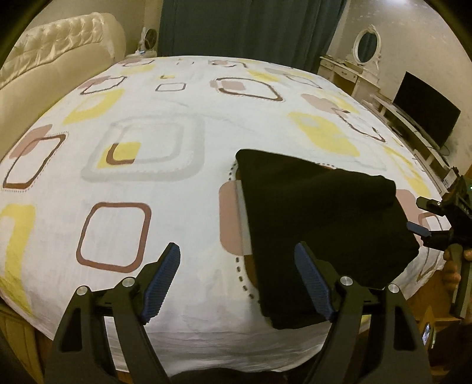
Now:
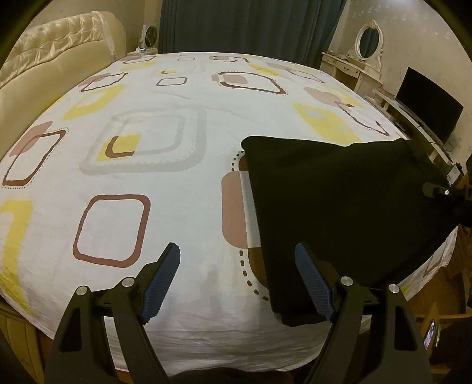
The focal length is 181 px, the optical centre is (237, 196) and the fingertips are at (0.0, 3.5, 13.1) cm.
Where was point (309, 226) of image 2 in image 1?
[299, 236]
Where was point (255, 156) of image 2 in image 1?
[247, 169]
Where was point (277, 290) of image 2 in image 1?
[268, 295]
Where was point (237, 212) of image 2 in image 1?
[233, 221]
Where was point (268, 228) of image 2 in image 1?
[260, 237]
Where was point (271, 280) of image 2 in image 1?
[263, 286]
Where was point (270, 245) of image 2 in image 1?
[263, 253]
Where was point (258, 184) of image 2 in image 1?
[250, 196]
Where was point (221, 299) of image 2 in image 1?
[218, 303]
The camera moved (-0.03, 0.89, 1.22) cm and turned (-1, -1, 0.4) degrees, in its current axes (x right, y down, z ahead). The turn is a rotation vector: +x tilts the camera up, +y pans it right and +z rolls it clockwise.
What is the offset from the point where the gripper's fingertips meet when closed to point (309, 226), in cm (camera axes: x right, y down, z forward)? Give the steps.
In image 1: (299, 236)
Lens distortion: small
With the camera's turn undone = (299, 236) rotated by (1, 1, -0.4) degrees = (303, 232)
Disparity in x = 303 - 309 = -6 px, too small to triangulate
Depth by eye ≈ 15.9 cm
Right of the camera ≈ 6.8 cm
Down from the camera ≈ 2.8 cm
Offset = (right, down, depth) - fingertips = (6.8, 2.8, 15.9) - (0.0, 3.5, 13.1) = (6.8, -0.7, 2.8) cm
Between the fingers? no
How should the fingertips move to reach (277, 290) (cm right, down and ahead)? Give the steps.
In image 1: (268, 295)
Lens distortion: too large to triangulate
Depth by eye ≈ 14.1 cm
Right of the camera ≈ 3.6 cm
Down from the camera ≈ 8.2 cm
Offset = (right, down, depth) - fingertips = (3.6, 8.2, 14.1) - (0.0, 3.5, 13.1) = (3.6, 4.7, 1.0) cm
Between the fingers? no
